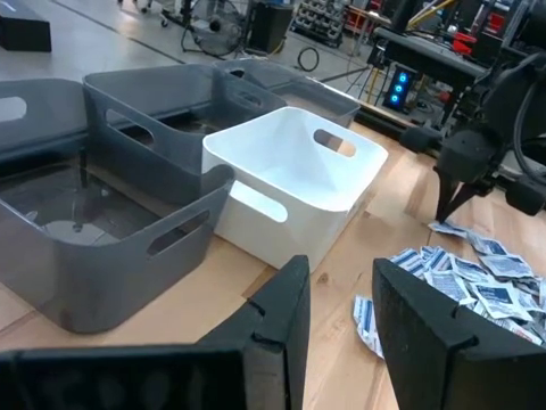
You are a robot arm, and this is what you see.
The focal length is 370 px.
Which way, and how far, should the hand shift sideways to be centered on the grey bin at column 82, row 218?
left: 0.226m
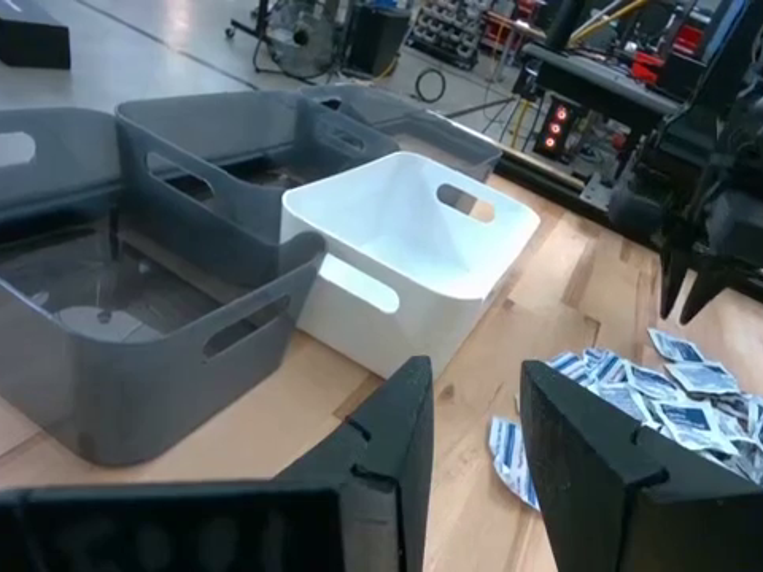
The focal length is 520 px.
Which way, and how far, should the hand shift sideways to be centered on the white bin at column 418, row 261?
left: 0.027m
